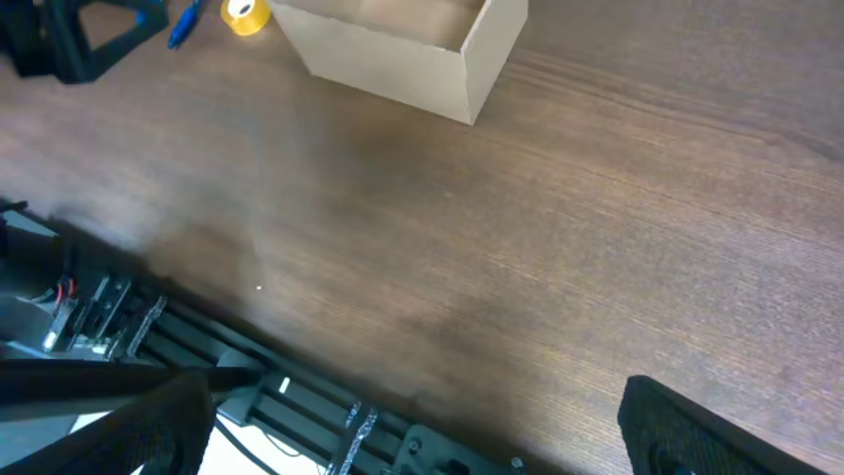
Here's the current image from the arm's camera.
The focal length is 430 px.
(1) What's the distance from my viewpoint to the box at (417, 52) (m)? Roughly is fine.
Solution: 0.34 m.
(2) In the eye-in-hand camera, how far vertically is the box from the gripper's approach line (m)? Roughly is fine.
Solution: Up 0.06 m.
